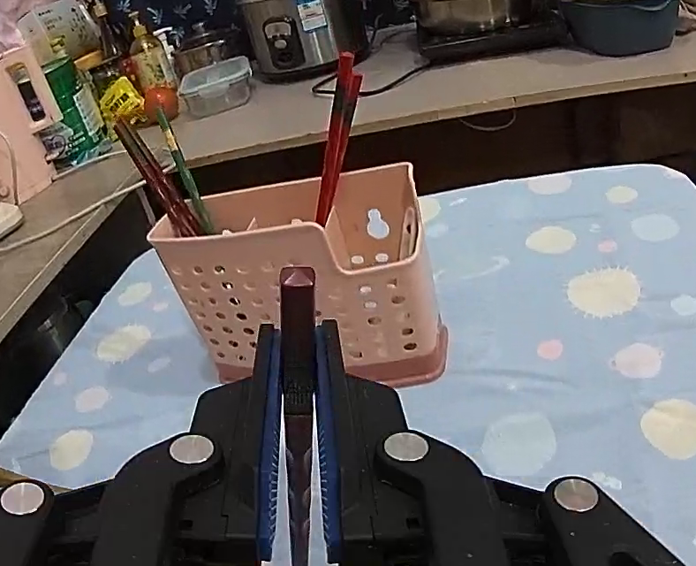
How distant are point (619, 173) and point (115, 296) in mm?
602

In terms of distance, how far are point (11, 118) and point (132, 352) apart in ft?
1.75

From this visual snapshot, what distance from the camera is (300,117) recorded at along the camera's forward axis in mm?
864

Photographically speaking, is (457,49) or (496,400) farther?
(457,49)

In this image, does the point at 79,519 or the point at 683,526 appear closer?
the point at 79,519

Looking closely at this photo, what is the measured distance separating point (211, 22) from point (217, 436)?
1453mm

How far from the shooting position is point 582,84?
713mm

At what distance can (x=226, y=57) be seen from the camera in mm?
1174

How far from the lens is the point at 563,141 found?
2.893 ft

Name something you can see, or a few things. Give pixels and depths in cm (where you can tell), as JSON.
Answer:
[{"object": "dark red chopstick", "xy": [299, 462]}, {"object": "rice cooker", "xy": [293, 11], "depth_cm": 95.8}]

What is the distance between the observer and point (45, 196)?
789mm

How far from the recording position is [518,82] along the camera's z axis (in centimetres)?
77.2

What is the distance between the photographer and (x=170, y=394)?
1.481ft

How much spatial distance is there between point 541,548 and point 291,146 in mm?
784

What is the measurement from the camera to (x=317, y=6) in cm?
96.3

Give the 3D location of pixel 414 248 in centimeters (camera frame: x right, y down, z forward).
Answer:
(4.4, -2.3, 36.2)

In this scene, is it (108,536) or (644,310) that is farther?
(644,310)

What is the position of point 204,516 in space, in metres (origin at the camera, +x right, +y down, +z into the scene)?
(-0.020, 0.034, 0.072)
